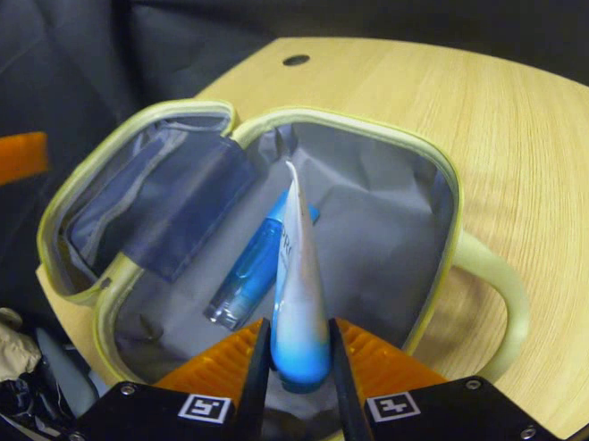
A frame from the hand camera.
camera to the surface at (373, 388) distance pls
=> Somewhere near 7.8 centimeters.
What's the distance to the surface at (389, 95) from the camera position?
=> It's roughly 33.7 centimeters from the lens.
Where along the depth axis is the surface at (298, 371), counting from the camera?
=> Maybe 10.9 centimeters.
